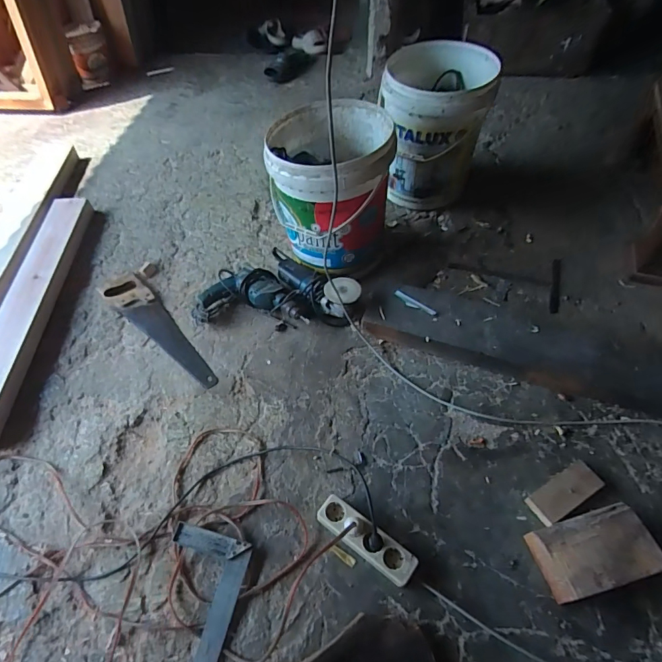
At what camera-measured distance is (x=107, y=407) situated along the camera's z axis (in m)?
1.03

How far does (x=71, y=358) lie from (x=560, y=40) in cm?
216.4

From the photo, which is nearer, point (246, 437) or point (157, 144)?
point (246, 437)

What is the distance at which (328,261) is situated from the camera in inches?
45.72

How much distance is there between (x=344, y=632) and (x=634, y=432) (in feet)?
2.42

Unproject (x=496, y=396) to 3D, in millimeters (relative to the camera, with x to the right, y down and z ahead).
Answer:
(382, 154, 1019)

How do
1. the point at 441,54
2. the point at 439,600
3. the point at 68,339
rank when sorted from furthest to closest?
the point at 441,54
the point at 68,339
the point at 439,600

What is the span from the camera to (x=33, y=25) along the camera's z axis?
1856 millimetres

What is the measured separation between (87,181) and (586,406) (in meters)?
1.73

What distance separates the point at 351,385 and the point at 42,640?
31.25 inches

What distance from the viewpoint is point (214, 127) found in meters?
1.72

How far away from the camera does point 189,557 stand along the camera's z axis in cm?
80.7

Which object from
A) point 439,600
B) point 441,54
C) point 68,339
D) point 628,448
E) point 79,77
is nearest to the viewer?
point 439,600

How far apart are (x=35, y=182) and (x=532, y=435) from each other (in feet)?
5.92

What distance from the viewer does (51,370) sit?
3.636 feet

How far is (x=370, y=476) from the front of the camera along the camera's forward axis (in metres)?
0.91

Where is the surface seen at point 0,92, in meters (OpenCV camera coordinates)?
(-1.478, -1.062, 1.873)

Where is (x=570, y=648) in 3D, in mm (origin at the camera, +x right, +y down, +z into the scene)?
(402, 537, 726)

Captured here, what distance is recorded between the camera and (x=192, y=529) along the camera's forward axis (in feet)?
2.68

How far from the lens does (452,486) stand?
35.12 inches

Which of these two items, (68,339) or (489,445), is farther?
(68,339)

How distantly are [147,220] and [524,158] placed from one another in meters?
1.34
